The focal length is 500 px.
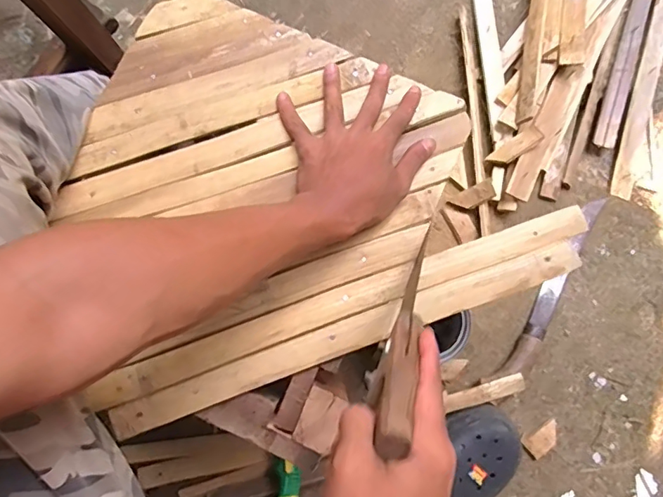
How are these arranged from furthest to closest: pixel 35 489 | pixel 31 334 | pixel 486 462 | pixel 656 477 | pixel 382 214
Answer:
1. pixel 656 477
2. pixel 486 462
3. pixel 382 214
4. pixel 35 489
5. pixel 31 334

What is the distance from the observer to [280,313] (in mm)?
462

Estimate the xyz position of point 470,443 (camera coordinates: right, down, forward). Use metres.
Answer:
(0.182, 0.256, 0.658)

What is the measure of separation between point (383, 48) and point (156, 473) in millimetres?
746

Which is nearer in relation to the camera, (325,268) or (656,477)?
(325,268)

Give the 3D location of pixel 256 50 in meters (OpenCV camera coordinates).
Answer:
(-0.076, -0.202, 0.502)

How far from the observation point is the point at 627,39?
0.82 metres

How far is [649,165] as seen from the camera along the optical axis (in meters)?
0.81

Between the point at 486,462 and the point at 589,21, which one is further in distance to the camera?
the point at 589,21

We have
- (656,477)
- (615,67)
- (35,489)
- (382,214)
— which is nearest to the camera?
(35,489)

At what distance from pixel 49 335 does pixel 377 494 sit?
180 millimetres

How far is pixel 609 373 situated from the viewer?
73.9 cm

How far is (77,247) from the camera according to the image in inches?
10.01

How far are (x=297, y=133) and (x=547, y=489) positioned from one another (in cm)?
61.8

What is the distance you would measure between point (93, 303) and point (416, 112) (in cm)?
35.5

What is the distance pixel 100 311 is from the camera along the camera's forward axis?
0.25 meters

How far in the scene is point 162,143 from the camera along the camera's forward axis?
481 mm

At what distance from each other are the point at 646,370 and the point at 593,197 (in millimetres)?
271

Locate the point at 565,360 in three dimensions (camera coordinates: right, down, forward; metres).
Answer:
(0.348, 0.166, 0.744)

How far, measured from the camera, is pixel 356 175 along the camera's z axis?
438mm

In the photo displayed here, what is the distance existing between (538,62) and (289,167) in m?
0.49

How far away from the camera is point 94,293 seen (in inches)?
9.83

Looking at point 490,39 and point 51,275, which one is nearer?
point 51,275
